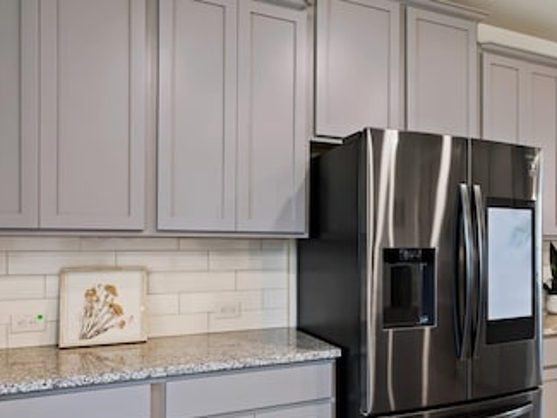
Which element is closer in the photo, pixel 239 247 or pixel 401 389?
pixel 401 389

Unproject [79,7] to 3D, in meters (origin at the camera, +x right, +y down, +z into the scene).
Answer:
(-0.75, -0.78, 2.34)

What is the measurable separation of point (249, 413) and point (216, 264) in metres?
0.83

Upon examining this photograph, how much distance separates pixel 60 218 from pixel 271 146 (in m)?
0.90

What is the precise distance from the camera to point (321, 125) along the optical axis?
2.63 m

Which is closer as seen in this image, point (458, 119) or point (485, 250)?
point (485, 250)

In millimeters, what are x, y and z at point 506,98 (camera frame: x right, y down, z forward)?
(1339, -652, 3098)

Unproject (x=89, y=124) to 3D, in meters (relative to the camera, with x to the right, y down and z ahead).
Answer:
(-0.72, -0.33, 2.34)

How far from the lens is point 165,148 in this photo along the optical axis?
2.42 m

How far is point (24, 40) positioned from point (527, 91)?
8.43ft

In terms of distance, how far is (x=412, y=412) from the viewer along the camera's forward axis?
2157 millimetres

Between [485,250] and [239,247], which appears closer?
[485,250]

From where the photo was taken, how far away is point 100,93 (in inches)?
92.8

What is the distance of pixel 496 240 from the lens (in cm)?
231

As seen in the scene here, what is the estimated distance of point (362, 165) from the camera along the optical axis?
217cm

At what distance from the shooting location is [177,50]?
2.45 meters

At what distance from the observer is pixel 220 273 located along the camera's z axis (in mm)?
2807

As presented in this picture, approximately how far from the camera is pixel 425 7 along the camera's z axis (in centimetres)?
282

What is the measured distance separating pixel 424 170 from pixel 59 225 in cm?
144

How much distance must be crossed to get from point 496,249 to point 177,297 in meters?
1.50

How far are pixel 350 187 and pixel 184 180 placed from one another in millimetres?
706
